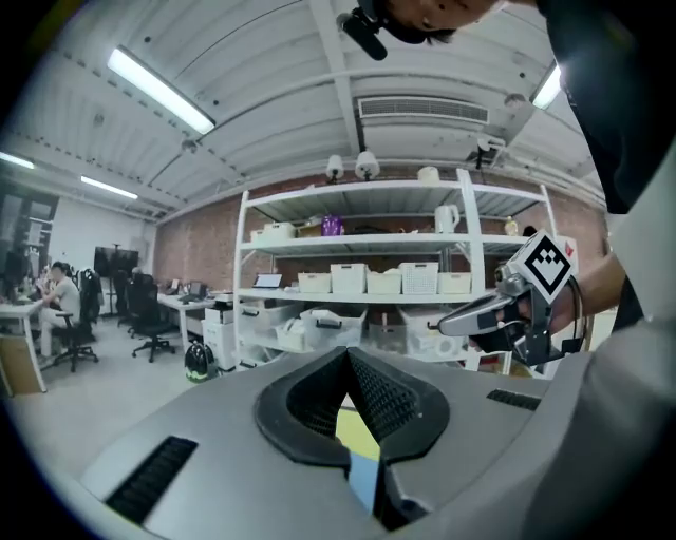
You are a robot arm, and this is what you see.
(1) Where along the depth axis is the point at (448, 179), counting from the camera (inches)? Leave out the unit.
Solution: 63.9
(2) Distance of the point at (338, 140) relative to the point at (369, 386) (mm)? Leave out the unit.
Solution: 2406
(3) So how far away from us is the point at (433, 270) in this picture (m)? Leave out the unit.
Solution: 1.006
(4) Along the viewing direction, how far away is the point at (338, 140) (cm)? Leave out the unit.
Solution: 174.3
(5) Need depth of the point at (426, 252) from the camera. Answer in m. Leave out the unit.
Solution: 1.631
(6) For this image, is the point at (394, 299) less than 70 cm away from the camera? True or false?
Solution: False
